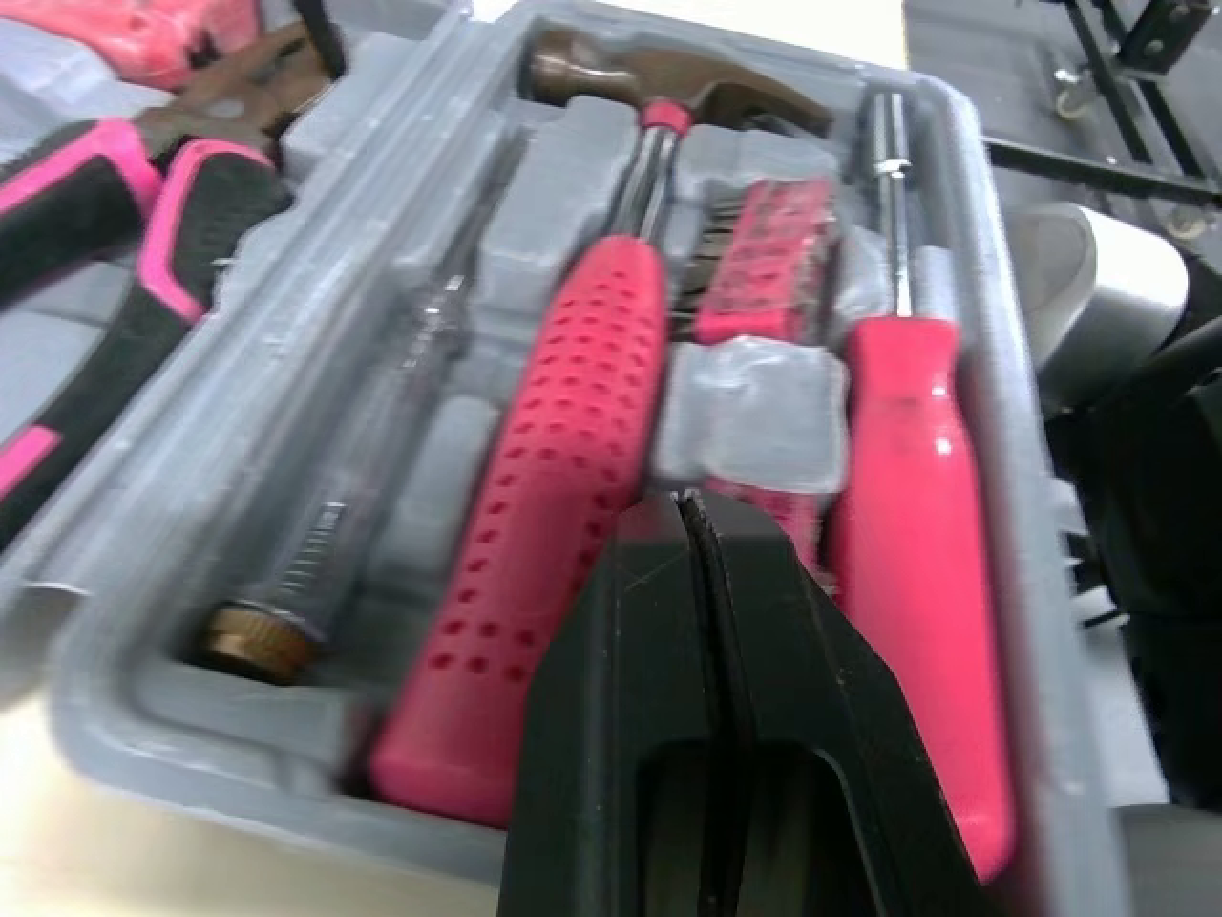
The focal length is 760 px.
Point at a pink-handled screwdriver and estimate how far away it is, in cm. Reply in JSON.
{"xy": [915, 516], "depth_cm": 11.1}
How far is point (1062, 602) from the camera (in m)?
0.104
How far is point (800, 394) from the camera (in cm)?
12.4
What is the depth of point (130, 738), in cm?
7.6
